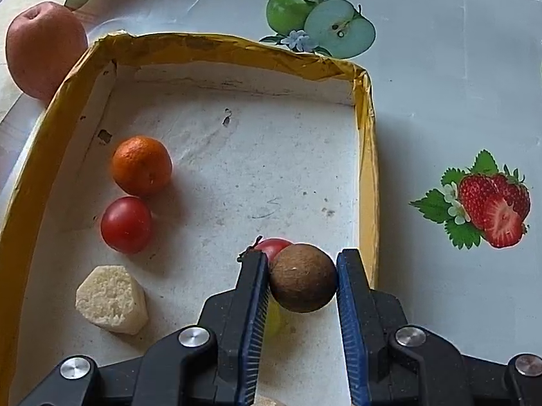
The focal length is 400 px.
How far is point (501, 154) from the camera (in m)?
0.27
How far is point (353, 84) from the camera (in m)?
0.25
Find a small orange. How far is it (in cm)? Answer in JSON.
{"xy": [139, 165], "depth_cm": 20.9}
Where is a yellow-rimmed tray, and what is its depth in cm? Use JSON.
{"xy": [268, 133], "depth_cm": 26.1}
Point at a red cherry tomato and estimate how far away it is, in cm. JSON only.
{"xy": [125, 226], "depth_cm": 19.7}
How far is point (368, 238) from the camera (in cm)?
19.9
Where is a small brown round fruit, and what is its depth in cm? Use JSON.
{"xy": [304, 278], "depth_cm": 11.0}
